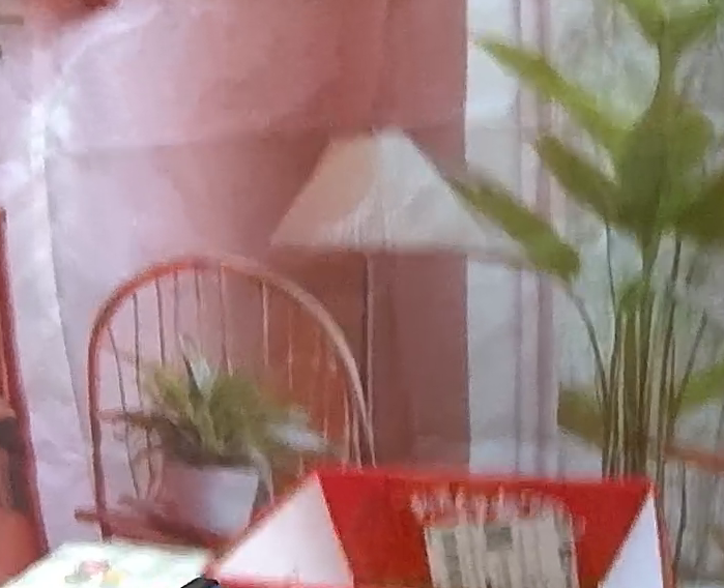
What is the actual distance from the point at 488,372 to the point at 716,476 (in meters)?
0.269

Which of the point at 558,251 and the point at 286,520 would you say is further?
the point at 558,251

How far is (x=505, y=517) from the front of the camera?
26.27 inches

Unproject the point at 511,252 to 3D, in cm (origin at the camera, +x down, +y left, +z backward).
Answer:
(-4.5, -15.4, -80.1)

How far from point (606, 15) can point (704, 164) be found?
185mm

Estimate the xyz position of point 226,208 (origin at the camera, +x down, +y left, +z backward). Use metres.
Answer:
(-0.104, 0.164, -0.928)

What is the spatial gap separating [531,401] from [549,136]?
0.280 meters

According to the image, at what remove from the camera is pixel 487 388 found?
823 mm

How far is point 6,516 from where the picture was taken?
1154 mm

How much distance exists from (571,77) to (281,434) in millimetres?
528

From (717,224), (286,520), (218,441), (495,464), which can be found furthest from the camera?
(218,441)

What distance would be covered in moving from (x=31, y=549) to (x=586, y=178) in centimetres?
100.7

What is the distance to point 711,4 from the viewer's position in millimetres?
696

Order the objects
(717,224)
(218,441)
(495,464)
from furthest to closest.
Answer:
(218,441), (495,464), (717,224)

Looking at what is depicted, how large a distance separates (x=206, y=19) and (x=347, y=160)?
27.3 cm

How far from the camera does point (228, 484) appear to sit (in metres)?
0.969

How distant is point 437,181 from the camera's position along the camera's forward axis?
0.824 m

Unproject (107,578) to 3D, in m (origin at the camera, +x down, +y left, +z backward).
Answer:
(0.300, 0.290, -0.785)

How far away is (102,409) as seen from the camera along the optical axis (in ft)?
3.413

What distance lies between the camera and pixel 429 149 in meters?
0.825

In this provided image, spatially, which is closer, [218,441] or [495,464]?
[495,464]

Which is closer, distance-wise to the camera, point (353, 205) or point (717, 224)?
point (717, 224)

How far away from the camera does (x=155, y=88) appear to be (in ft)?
3.134
